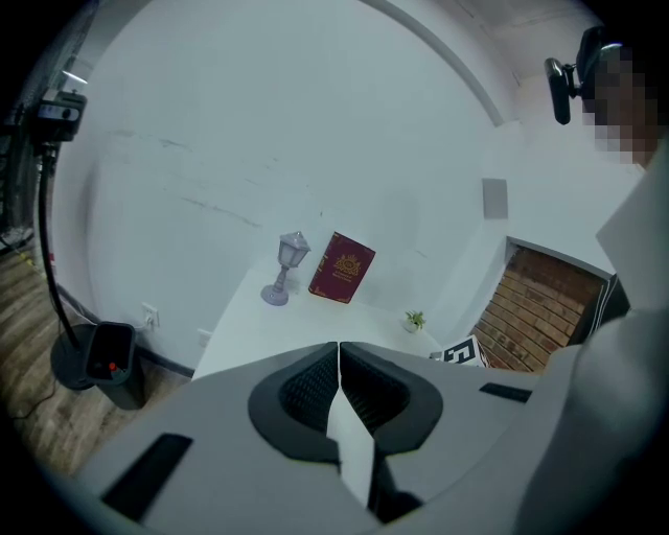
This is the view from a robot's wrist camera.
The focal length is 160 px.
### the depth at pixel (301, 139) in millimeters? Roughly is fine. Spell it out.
Three hundred ninety-four millimetres.

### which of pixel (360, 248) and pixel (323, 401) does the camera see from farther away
Pixel (360, 248).

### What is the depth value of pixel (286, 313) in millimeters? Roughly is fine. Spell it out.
Three hundred seventy-one millimetres.

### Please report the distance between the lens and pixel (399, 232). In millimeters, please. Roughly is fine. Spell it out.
Five hundred eighty-four millimetres.

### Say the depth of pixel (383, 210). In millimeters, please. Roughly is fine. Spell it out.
Five hundred thirty-six millimetres.

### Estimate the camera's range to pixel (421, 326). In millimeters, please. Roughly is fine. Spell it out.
Five hundred sixty-six millimetres.

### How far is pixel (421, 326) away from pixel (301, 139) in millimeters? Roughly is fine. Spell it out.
Seven hundred eighty-seven millimetres.

